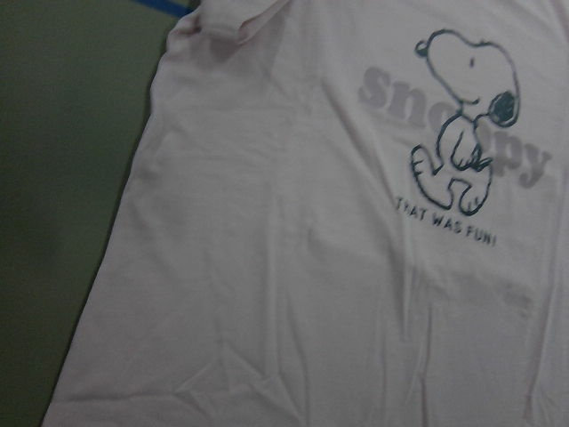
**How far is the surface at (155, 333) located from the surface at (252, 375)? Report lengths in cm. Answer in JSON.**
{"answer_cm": 7.4}

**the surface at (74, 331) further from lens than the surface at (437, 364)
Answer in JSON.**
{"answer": false}

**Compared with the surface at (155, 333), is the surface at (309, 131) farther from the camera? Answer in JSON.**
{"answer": true}

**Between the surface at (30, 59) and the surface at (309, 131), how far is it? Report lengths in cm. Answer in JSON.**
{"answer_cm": 18.9}

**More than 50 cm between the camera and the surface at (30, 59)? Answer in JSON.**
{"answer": false}

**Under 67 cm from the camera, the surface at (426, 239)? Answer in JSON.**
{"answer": true}

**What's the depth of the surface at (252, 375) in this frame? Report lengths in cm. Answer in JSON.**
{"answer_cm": 28.8}

